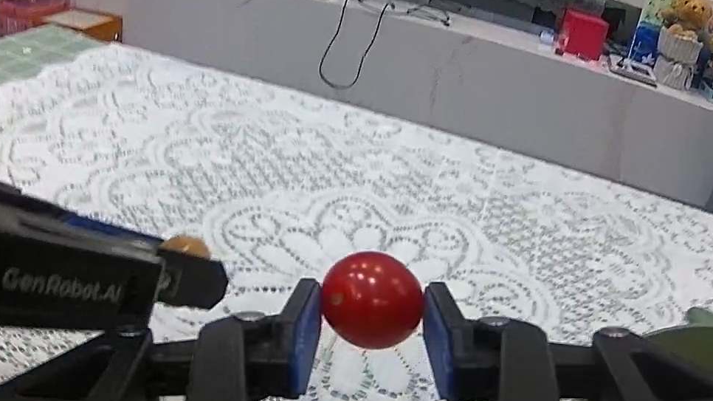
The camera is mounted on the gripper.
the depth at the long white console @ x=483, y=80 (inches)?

61.3

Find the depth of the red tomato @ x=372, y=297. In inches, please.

5.5

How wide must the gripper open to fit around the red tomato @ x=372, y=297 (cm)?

2.7

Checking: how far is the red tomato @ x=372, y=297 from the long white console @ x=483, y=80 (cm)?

147.8

